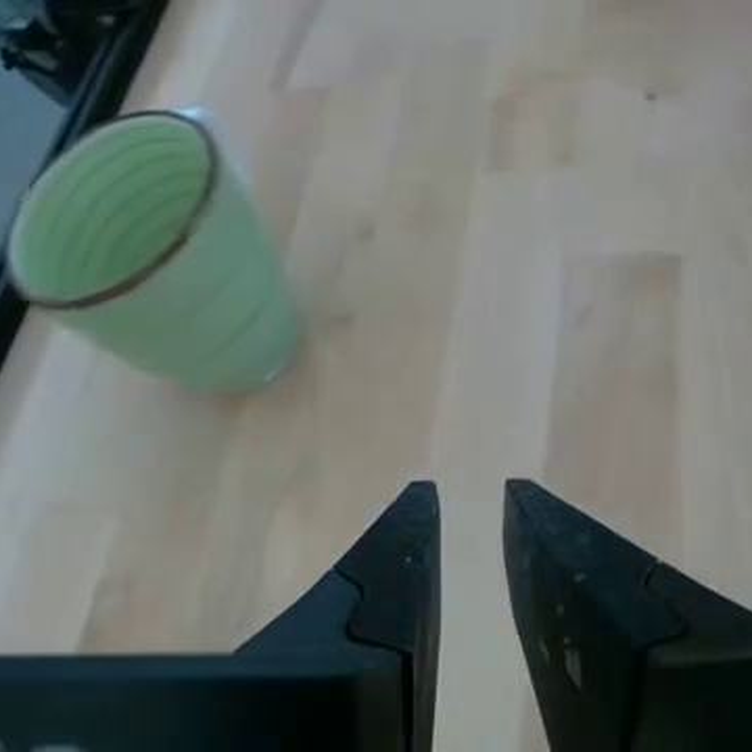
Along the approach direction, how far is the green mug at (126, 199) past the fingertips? about 19.0 centimeters
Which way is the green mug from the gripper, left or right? left
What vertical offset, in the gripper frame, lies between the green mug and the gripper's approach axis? up: 3.2 centimeters
